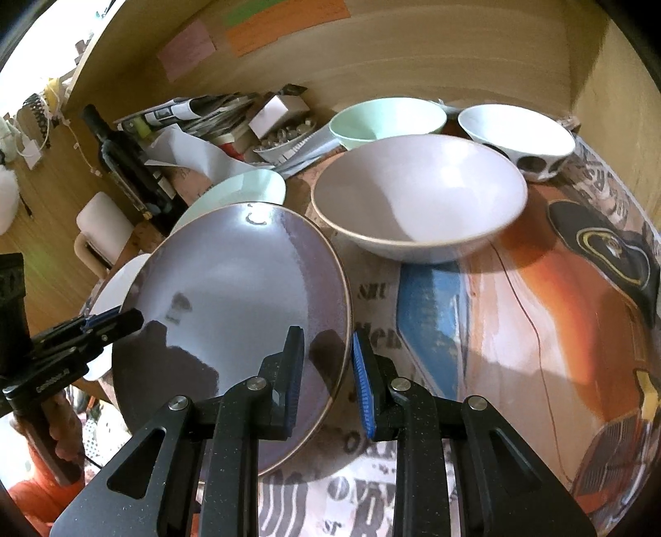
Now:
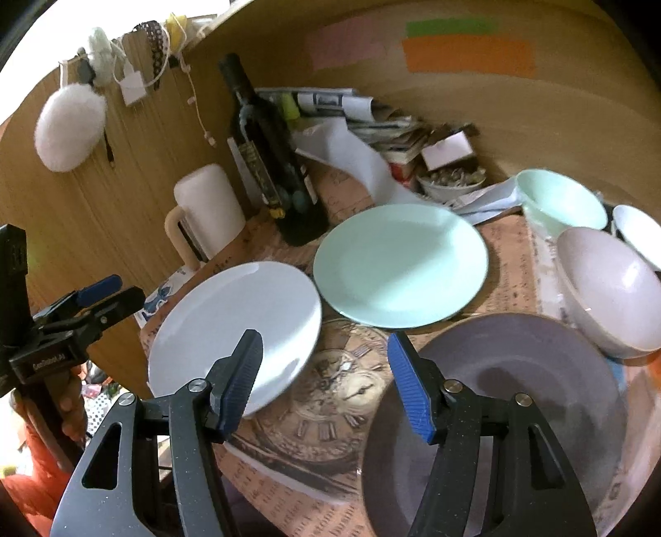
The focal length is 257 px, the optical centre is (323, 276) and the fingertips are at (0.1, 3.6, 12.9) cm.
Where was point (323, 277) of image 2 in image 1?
[176, 264]
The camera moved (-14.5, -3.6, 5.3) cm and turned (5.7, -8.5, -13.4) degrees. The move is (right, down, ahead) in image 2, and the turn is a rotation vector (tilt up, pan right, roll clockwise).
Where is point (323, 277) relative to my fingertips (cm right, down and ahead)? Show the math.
In image 1: (176, 264)
Lens distortion: too large to triangulate
Depth by eye ≈ 25.9 cm
Right of the camera = (x - centre x) * depth / focal length = (323 - 323) * 25.9 / 257 = 0.0 cm
Down from the camera = (y - centre y) * depth / focal length = (277 - 276) * 25.9 / 257 = 0.1 cm
From the fingertips = (right, down, depth) - fingertips = (0.0, 0.1, 25.9) - (0.1, 3.6, 12.9) = (-0.1, -3.5, 13.0) cm
If I closed now, would that point be between the fingertips? no
